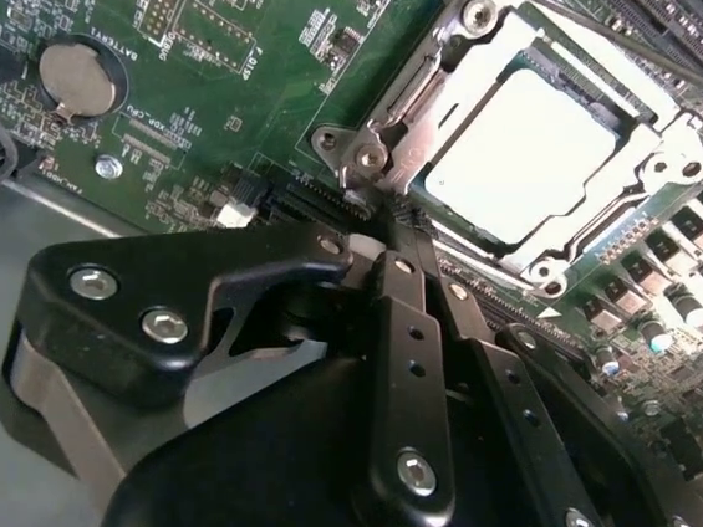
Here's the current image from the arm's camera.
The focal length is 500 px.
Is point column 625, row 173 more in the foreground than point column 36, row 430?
no
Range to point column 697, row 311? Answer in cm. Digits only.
16.5
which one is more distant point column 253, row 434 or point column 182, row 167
point column 182, row 167
